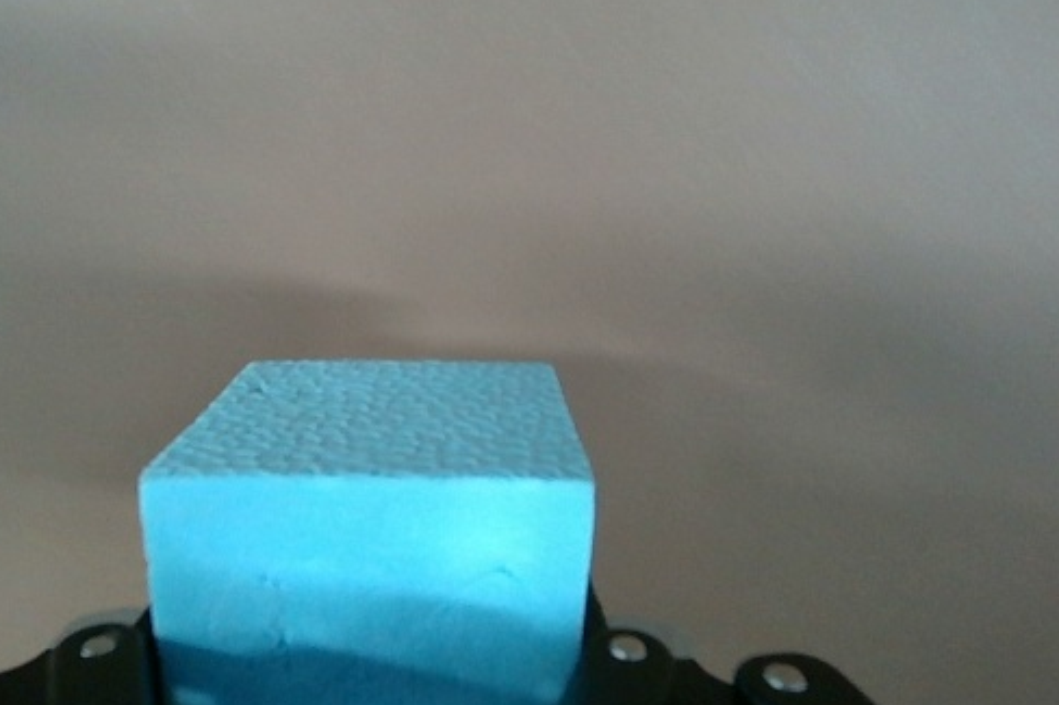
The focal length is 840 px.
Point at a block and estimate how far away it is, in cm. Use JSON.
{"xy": [365, 528], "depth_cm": 10.7}
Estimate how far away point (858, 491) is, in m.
0.238
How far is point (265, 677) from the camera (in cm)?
11.2
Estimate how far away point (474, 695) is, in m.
0.112
